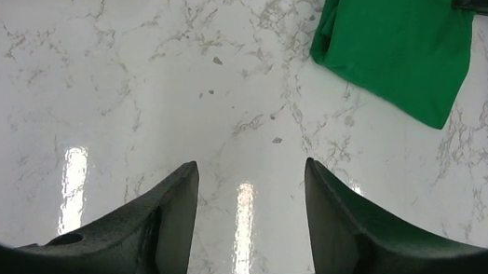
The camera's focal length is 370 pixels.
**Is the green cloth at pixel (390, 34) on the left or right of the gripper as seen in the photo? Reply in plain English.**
The green cloth is positioned to the gripper's right.

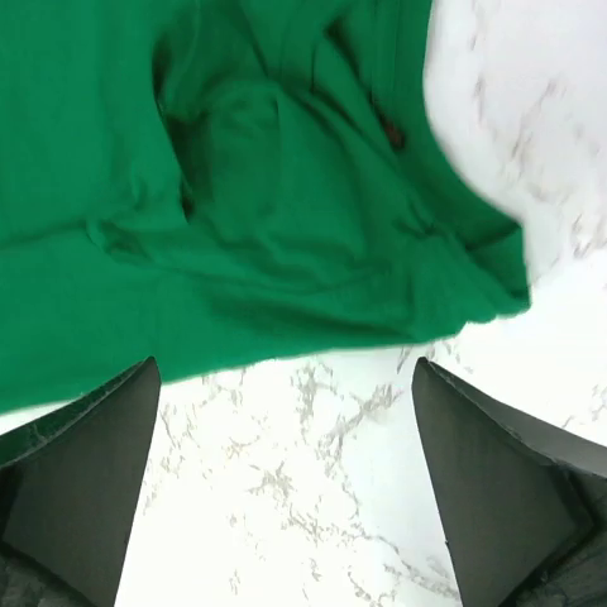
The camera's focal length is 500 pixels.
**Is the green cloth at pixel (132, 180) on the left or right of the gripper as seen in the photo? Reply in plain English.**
The green cloth is positioned to the gripper's left.

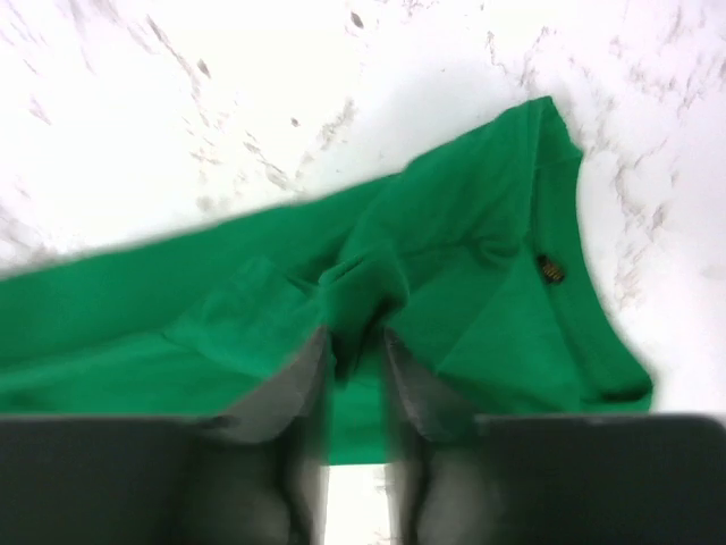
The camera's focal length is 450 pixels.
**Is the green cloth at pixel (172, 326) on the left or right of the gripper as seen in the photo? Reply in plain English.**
The green cloth is positioned to the gripper's left.

